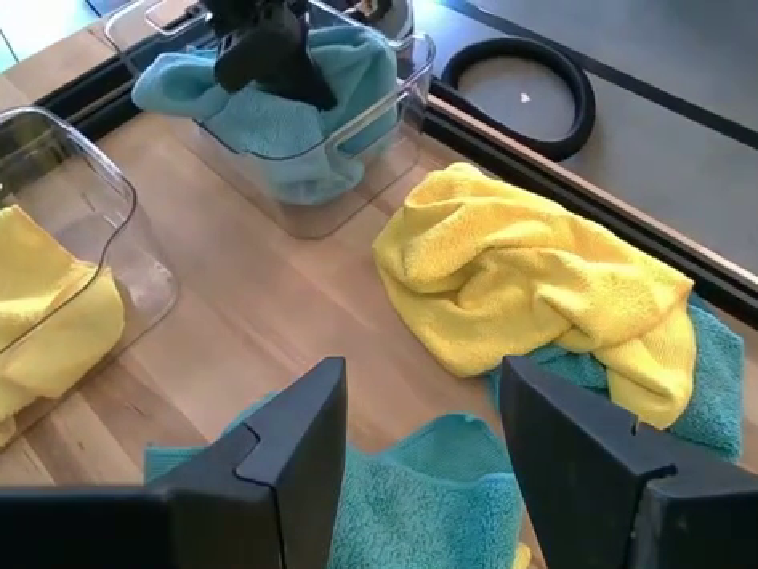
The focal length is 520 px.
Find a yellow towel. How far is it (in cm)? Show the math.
Position in the image: (512, 278)
Edge pixels: (380, 234), (693, 369)
Size in pixels = sqrt((693 - 380)^2 + (369 - 234)^2) = 341 px
Physical size ≈ 23.4 cm
Depth = focal length * physical size / size in pixels = 520 * 23.4 / 341 = 35.7 cm
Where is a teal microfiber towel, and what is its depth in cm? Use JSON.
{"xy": [270, 127], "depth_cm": 38.2}
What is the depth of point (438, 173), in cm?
40.1
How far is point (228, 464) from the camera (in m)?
0.062
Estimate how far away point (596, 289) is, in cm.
33.1
